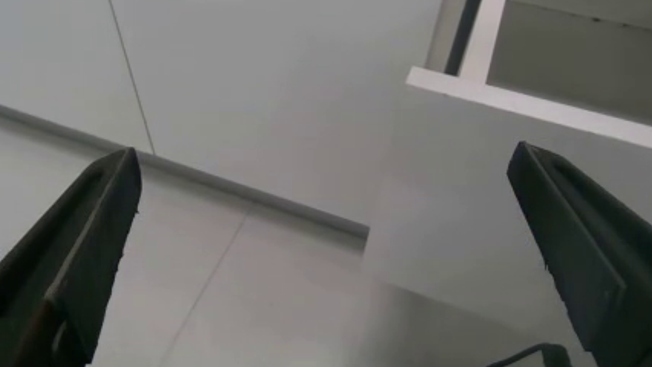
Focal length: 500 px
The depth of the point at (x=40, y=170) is 88 cm.
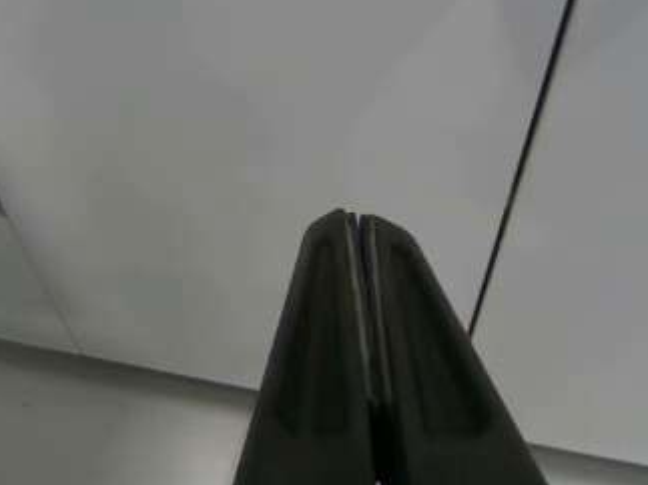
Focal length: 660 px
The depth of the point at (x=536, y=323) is 54 cm.
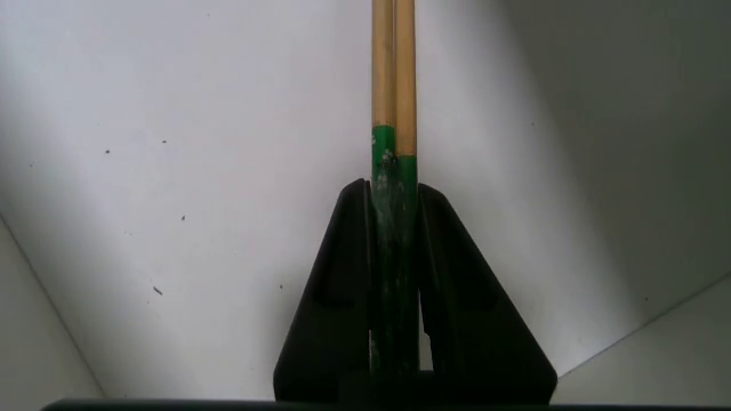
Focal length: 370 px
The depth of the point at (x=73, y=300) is 15 cm.
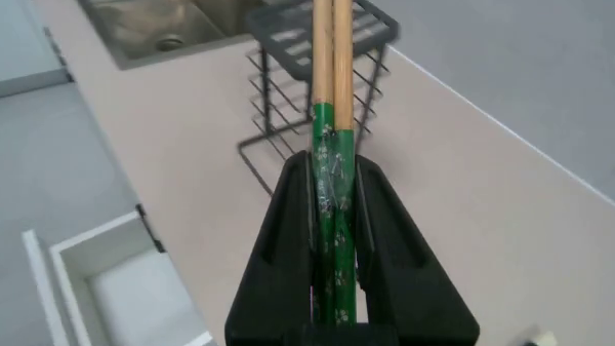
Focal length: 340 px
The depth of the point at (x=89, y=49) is 63 cm.
